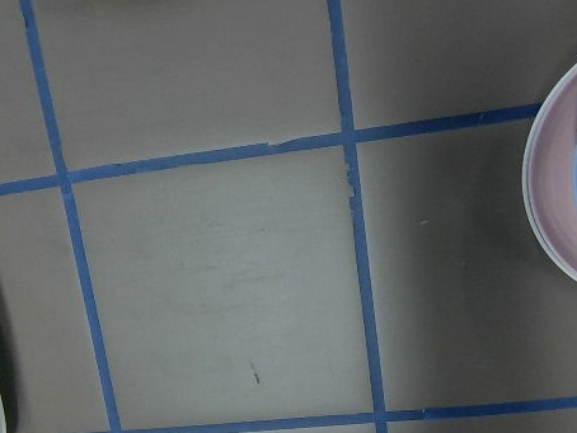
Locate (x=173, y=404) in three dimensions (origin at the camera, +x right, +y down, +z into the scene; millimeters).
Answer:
(-103, 168, 520)

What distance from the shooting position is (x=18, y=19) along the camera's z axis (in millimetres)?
483

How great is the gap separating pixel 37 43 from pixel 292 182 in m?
0.234

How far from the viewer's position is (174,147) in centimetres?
48.2

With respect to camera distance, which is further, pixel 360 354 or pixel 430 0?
pixel 360 354

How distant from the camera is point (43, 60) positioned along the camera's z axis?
0.486 meters

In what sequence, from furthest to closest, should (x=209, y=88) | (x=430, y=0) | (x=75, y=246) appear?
(x=75, y=246), (x=209, y=88), (x=430, y=0)

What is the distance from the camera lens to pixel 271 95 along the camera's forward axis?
0.466 m

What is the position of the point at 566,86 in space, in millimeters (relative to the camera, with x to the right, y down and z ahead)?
(194, -90, 416)

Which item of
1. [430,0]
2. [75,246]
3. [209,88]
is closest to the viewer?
[430,0]

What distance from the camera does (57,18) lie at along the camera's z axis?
1.571 ft

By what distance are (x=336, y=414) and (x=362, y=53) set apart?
0.300 metres

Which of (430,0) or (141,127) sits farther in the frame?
(141,127)

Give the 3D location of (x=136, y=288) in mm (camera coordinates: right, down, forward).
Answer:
(-131, 62, 506)

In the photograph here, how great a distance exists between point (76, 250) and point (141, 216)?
68 mm

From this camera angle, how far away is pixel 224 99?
0.471m

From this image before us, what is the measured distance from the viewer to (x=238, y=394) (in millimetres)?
511

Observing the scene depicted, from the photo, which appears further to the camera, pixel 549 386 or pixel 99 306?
pixel 99 306

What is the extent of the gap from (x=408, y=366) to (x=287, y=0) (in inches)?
12.11

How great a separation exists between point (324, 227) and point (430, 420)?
190 millimetres

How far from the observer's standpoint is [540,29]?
43.5 cm

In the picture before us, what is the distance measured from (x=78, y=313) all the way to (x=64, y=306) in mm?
14

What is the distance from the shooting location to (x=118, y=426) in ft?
1.744
